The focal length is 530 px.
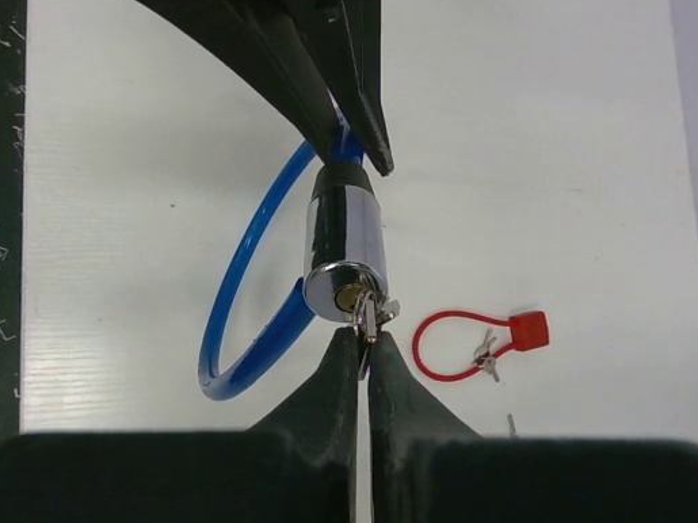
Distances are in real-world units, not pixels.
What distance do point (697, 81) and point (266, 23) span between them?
65.5 cm

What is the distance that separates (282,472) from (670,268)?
0.67 metres

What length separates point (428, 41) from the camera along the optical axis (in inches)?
20.14

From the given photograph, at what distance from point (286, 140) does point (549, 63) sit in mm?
319

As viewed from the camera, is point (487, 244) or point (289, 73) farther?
point (487, 244)

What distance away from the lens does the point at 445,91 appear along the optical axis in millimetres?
510

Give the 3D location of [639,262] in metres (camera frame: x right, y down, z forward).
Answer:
(0.324, 0.001, 0.578)

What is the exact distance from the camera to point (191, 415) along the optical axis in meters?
0.38

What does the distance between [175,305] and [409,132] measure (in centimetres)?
25.6

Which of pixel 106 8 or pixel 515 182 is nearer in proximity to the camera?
pixel 106 8

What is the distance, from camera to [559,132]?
0.56 m

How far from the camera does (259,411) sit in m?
0.40

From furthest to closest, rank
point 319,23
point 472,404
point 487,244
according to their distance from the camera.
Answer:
point 487,244
point 472,404
point 319,23

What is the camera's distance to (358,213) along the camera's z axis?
169 mm

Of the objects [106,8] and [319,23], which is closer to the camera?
[319,23]

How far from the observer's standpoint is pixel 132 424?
0.37 meters

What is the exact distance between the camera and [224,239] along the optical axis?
409 millimetres

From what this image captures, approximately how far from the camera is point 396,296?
0.46m

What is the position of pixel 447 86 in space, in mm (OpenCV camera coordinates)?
(95, -169, 512)

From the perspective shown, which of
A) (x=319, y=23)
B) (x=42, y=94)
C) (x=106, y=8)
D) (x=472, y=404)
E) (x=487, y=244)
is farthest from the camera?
(x=487, y=244)

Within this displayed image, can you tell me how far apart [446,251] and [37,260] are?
322 millimetres

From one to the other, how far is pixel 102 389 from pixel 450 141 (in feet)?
1.18

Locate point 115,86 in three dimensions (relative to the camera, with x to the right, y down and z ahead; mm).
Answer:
(-171, -129, 397)
